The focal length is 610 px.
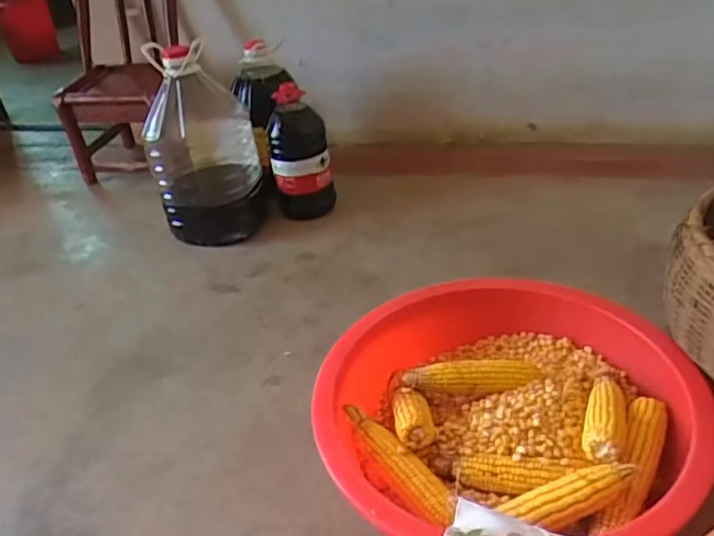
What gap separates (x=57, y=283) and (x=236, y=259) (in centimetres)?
43.8

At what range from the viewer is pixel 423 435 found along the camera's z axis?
2.711ft

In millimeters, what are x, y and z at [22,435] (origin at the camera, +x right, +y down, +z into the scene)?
(-588, 293, 1061)

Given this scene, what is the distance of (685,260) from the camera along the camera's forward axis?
0.845 m

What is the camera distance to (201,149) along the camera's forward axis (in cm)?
157.6

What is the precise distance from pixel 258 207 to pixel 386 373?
0.669 meters

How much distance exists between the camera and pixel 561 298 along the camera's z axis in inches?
39.73

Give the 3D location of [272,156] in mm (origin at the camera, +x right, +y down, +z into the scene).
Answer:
(-209, -275, 1506)

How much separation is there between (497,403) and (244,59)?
107.8 centimetres

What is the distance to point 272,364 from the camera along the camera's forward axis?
114.6 centimetres

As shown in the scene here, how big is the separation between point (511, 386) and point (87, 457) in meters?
0.689

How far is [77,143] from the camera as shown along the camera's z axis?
1.802 metres

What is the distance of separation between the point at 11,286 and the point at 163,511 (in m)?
0.814

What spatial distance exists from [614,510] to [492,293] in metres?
0.401

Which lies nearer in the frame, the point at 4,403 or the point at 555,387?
the point at 555,387

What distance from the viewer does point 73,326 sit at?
1332 millimetres

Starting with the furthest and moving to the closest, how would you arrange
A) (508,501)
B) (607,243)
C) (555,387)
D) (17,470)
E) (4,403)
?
(607,243)
(4,403)
(17,470)
(555,387)
(508,501)

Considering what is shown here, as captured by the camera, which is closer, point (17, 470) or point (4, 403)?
point (17, 470)

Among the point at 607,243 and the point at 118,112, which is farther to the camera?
the point at 118,112

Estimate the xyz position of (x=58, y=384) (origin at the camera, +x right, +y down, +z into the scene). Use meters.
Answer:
(-0.575, 0.224, 1.168)

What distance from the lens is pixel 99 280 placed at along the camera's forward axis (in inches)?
58.10

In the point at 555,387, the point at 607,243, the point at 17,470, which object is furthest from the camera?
the point at 607,243

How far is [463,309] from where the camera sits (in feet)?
3.440
